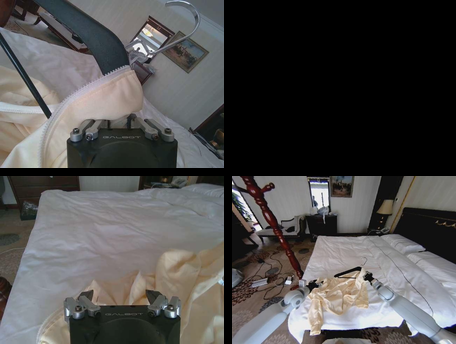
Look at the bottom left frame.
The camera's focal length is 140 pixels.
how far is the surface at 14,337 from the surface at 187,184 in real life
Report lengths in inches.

A string stretched from the surface at 187,184 to the surface at 14,337 would measure 105.7 inches.

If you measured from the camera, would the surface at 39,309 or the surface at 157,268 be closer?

Of the two, the surface at 39,309 and the surface at 157,268, the one nearest the camera is the surface at 39,309.

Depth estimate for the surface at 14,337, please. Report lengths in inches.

Judging by eye, the surface at 14,337 is 10.2 inches from the camera.

